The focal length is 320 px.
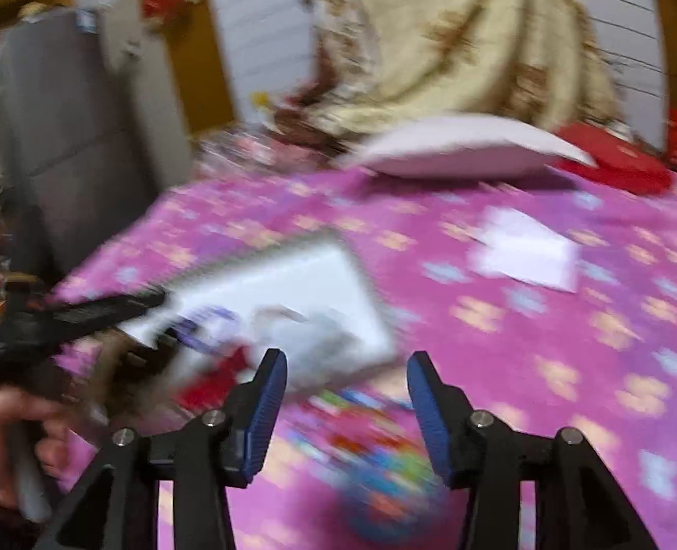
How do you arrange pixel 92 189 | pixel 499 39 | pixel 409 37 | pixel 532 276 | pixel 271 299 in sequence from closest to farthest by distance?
1. pixel 532 276
2. pixel 271 299
3. pixel 499 39
4. pixel 409 37
5. pixel 92 189

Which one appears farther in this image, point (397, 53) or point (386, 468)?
point (397, 53)

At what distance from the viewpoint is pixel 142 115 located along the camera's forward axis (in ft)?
4.385

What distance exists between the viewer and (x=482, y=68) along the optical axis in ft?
2.123

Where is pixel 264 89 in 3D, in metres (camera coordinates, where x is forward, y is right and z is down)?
(1.108, -0.305, -0.763)

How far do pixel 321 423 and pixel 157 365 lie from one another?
18.7cm

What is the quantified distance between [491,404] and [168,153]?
1.783m

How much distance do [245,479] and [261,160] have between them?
1.009 m

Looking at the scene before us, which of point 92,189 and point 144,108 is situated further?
point 144,108

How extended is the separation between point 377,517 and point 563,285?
0.920ft

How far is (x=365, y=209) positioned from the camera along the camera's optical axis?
0.519 meters

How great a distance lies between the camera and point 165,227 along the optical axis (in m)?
0.659

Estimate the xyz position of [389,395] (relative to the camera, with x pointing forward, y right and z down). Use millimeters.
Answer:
(230, 39, 94)

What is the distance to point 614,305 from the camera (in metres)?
0.228

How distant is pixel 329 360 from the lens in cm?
24.5

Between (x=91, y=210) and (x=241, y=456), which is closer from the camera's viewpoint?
(x=241, y=456)

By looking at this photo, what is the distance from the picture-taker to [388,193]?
56.2 centimetres

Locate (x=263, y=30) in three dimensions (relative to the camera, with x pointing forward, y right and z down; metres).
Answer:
(0.955, -0.306, -0.980)

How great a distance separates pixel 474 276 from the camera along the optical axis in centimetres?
32.6

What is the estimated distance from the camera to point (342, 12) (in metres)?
0.750

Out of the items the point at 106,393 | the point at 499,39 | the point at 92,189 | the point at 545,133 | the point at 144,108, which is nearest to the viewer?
the point at 106,393

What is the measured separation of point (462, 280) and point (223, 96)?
1.323 meters

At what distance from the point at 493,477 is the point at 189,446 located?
0.073 m
